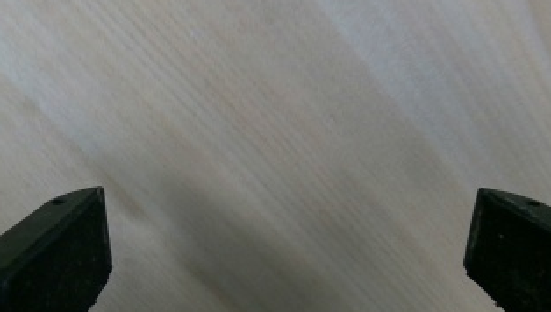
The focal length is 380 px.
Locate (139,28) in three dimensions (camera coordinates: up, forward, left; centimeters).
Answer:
(3.7, 11.2, 4.0)

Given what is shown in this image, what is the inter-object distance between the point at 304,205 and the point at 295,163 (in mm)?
15

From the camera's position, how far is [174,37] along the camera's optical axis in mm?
113

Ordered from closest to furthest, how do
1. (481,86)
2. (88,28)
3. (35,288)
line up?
(35,288) < (88,28) < (481,86)

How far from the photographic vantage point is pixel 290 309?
133 mm

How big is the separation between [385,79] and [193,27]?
2.43 inches

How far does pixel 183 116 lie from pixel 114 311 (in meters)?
0.070

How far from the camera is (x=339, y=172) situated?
0.127 meters

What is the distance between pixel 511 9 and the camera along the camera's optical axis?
12.8 cm

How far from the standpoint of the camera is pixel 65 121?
112mm

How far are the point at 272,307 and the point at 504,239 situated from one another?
7.9 cm

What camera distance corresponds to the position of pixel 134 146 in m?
0.116

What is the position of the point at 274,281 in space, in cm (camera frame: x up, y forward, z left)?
(-4.4, 13.1, 0.0)

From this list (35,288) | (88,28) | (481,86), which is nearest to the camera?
(35,288)

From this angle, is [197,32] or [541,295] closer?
[541,295]

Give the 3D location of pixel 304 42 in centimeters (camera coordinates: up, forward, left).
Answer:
(3.4, 11.9, -0.9)

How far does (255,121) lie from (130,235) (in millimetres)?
55

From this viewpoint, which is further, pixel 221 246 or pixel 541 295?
pixel 221 246

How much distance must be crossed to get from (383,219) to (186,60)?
0.273ft

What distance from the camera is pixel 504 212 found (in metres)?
0.081

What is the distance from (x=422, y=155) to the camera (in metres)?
0.131

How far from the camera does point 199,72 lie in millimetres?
116
